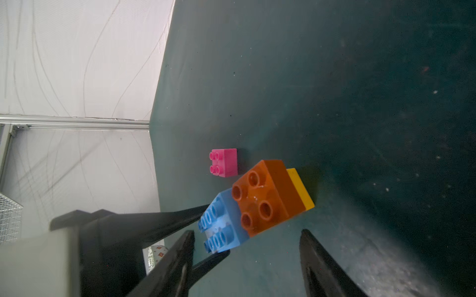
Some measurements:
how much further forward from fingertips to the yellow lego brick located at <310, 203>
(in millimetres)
36 millimetres
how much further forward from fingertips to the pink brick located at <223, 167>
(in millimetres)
107 millimetres
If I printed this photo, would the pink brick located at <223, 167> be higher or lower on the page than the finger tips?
higher
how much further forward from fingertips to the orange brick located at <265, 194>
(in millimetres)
7 millimetres
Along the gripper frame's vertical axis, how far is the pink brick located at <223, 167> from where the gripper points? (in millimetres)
down: 24 millimetres
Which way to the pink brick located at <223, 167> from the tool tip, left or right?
left
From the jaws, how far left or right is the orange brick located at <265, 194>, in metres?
right: 0.012 metres
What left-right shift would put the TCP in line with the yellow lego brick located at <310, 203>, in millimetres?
right: 52 millimetres
